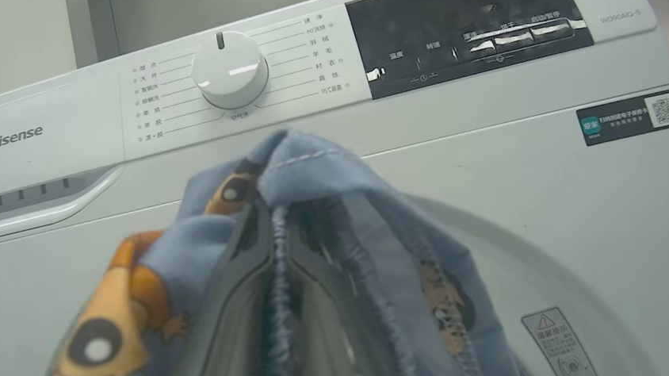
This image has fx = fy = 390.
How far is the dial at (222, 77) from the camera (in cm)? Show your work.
Actual span ≈ 5.3 cm
Opposite edges: (203, 94), (257, 48)
Span in pixels = √((257 - 203)² + (94 - 48)²) = 71 px
Distance from the camera = focal length × actual span / span in pixels = 390 × 5.3 / 71 = 29.1 cm
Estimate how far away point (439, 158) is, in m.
0.270
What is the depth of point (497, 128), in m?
0.267
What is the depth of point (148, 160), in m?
0.307
